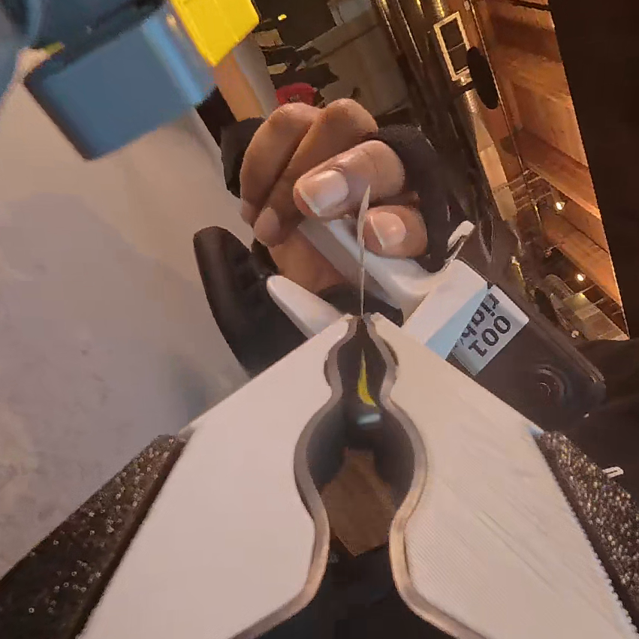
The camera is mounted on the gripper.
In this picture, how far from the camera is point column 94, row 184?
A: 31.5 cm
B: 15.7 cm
A
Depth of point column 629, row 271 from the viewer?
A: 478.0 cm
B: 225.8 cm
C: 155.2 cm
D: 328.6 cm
A
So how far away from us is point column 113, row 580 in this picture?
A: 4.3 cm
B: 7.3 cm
B
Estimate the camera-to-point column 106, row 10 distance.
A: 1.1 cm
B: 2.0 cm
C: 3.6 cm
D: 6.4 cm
D
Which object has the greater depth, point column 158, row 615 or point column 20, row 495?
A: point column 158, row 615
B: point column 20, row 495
B
